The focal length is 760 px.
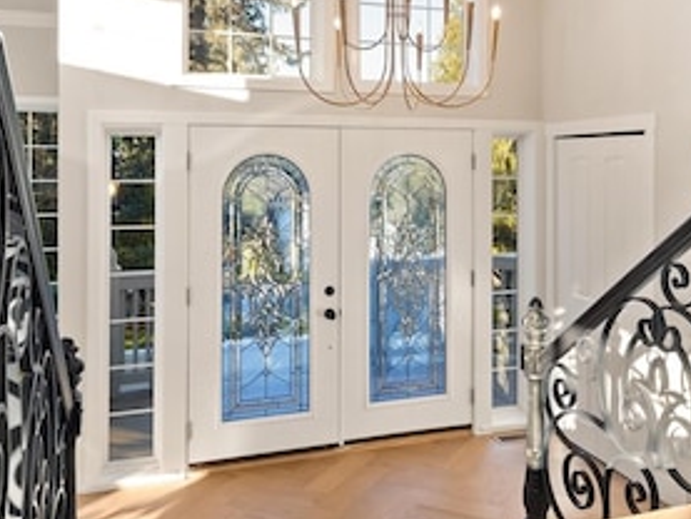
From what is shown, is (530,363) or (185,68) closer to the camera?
(530,363)

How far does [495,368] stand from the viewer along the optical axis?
494 cm

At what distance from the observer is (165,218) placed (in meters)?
4.19

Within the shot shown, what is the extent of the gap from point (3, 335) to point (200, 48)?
342cm

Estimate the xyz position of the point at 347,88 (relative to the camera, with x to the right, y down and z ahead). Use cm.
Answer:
(2, -101, 438)

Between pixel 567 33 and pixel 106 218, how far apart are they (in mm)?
2855

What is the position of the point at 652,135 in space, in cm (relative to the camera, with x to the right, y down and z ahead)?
(156, -63, 371)

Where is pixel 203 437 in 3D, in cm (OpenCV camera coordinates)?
(-76, 95, 441)

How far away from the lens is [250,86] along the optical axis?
13.8 ft

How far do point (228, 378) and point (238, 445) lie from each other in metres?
0.38

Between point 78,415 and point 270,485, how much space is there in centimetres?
253

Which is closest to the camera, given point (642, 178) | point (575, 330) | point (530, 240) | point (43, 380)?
point (43, 380)

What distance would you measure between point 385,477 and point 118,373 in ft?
5.12

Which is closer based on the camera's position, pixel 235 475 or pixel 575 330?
pixel 575 330

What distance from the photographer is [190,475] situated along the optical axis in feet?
14.3

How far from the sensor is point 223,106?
13.8 feet

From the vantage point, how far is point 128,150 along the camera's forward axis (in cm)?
424

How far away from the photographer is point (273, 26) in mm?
4306

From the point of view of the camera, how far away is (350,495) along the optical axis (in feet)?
13.5

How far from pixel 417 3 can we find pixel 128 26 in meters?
1.70

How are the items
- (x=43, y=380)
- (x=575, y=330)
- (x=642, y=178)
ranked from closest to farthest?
1. (x=43, y=380)
2. (x=575, y=330)
3. (x=642, y=178)

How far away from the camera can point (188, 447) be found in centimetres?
438

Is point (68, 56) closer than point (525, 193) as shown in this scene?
Yes
